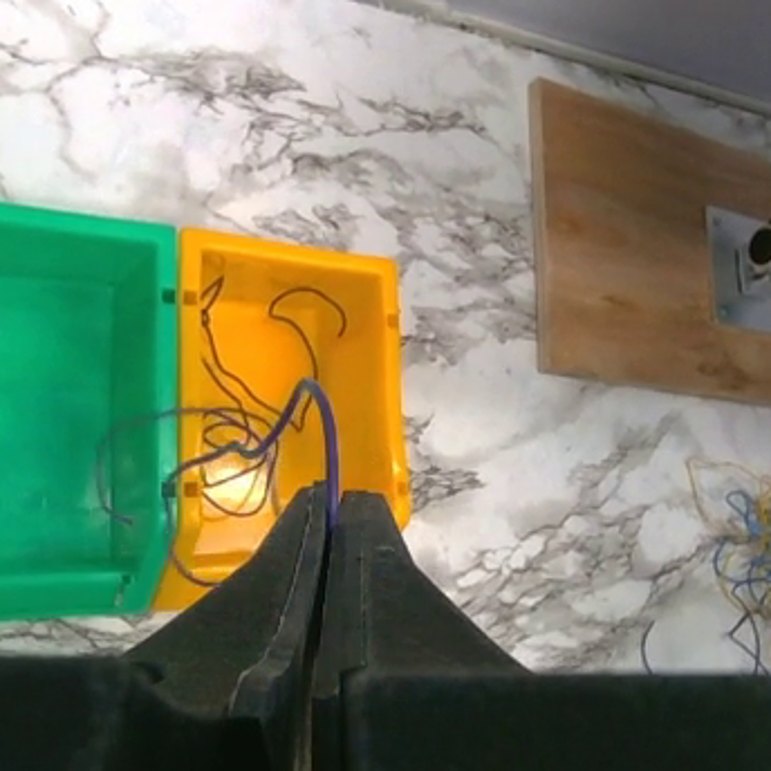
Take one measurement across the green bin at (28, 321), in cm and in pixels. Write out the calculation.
Physical size: about 18.1 cm
Edge pixels: (13, 618), (41, 208)
Apparent size = sqrt((41 - 13)^2 + (618 - 208)^2) = 411 px
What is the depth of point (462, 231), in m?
0.601
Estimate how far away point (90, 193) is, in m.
0.474
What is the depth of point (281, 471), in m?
0.499
